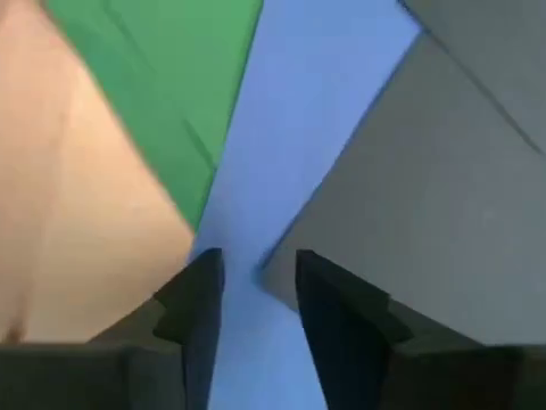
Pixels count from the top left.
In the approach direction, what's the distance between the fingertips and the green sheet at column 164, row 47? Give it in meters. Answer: 0.009 m
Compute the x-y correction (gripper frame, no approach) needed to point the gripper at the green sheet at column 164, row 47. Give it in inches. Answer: 1.1 in to the left and 2.4 in up
